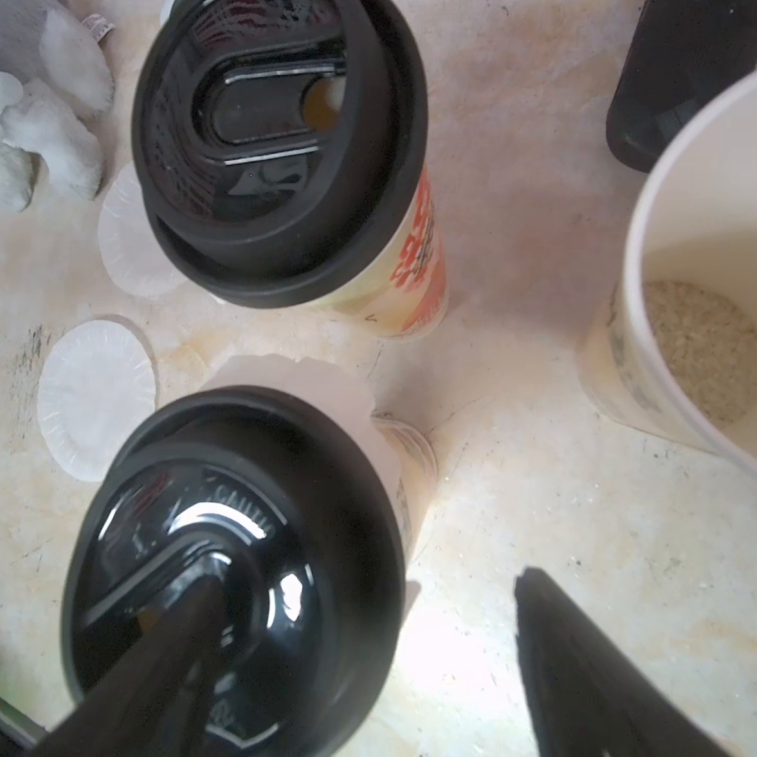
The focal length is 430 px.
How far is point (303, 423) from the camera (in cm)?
10.1
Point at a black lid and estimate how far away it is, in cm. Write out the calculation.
Pixel: (242, 492)
Endpoints: (90, 507), (396, 638)
Apparent size = √((396 − 90)² + (638 − 507)²) = 333 px
Physical size ≈ 7.9 cm
Distance = focal length × physical size ÷ apparent size = 430 × 7.9 ÷ 333 = 10.2 cm
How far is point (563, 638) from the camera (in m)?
0.074
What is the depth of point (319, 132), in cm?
10.6
